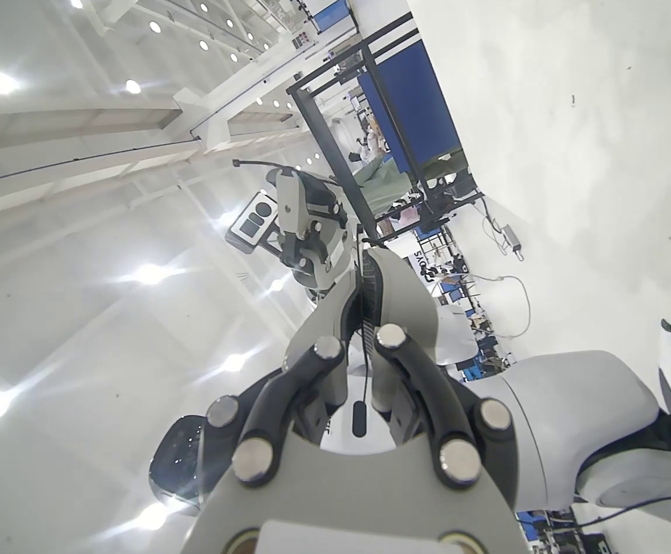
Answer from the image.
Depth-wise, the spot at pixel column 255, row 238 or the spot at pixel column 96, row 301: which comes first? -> The spot at pixel column 255, row 238.
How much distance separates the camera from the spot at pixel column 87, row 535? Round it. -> Approx. 2.9 metres.
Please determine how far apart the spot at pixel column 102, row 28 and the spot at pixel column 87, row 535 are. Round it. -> Approx. 6.1 metres.
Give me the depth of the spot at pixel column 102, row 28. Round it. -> Approx. 3.5 metres.
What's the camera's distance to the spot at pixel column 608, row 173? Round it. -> Approx. 0.2 metres.
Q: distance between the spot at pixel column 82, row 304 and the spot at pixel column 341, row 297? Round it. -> Approx. 4.3 metres.
